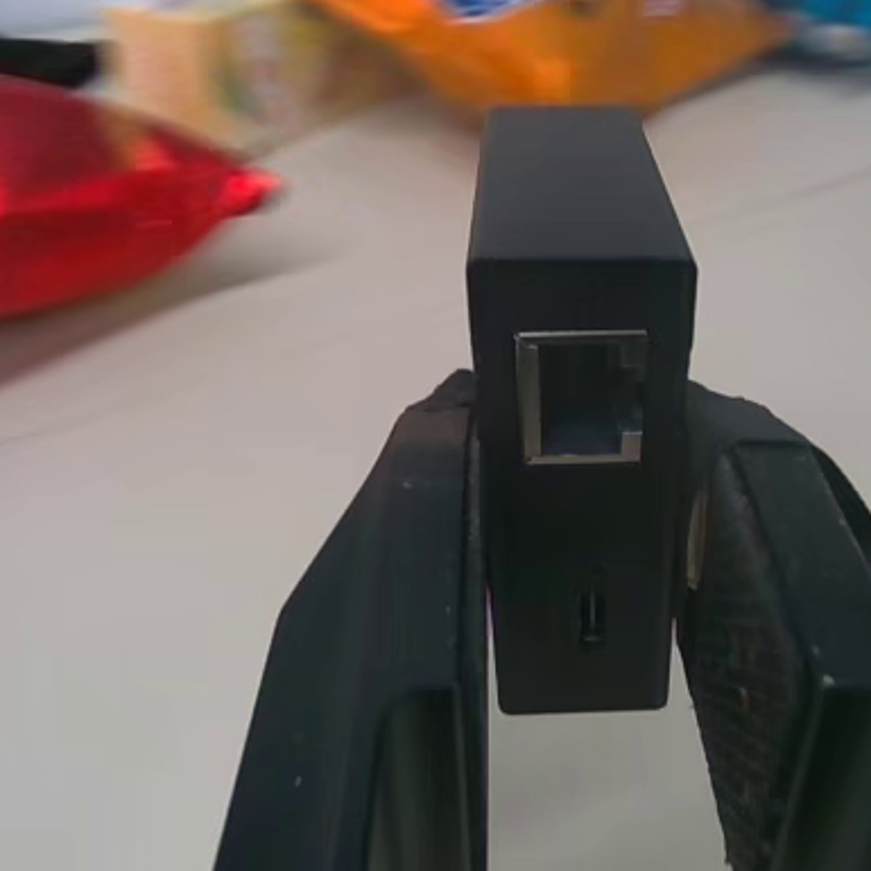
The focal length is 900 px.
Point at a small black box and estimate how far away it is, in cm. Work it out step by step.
Pixel: (580, 261)
Edge pixels: (478, 410), (682, 410)
Apparent size = 682 − 478 = 204 px
Physical size ≈ 1.7 cm
Distance = focal length × physical size / apparent size = 900 × 1.7 / 204 = 7.5 cm
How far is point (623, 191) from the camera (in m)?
0.084
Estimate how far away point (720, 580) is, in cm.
7.1
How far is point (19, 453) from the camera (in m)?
0.223
